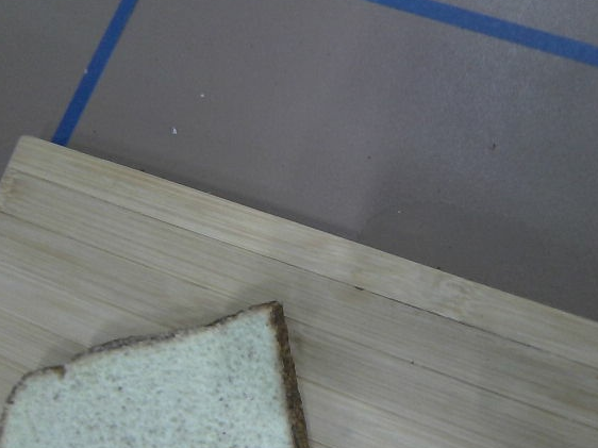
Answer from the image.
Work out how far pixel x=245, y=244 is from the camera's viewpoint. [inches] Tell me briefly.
Pixel x=245, y=244 sits 8.3 in from the camera.
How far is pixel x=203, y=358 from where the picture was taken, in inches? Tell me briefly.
Pixel x=203, y=358 lies at roughly 7.5 in from the camera.
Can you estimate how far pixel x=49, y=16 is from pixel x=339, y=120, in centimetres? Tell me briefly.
The real-world distance between pixel x=339, y=120 and pixel x=49, y=16 is approximately 17.2 cm.
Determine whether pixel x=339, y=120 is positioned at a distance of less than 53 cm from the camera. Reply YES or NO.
YES
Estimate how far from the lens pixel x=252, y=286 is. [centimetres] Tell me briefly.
The distance between the lens and pixel x=252, y=286 is 20.5 cm.
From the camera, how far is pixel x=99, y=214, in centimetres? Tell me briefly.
The estimated depth of pixel x=99, y=214 from the camera is 22.4 cm.
